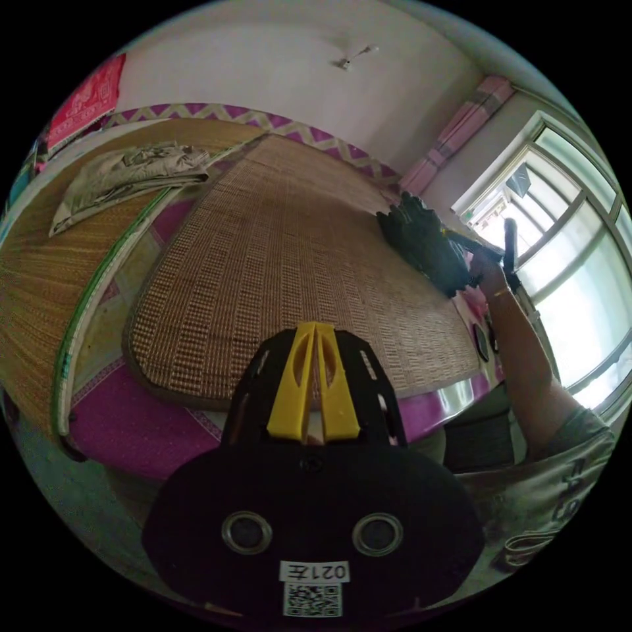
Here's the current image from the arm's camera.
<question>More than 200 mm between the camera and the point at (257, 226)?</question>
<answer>Yes.</answer>
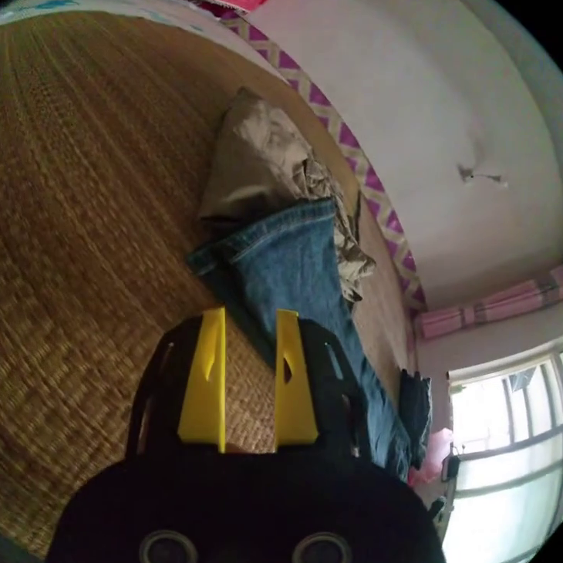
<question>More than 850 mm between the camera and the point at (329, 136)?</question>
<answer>Yes.</answer>
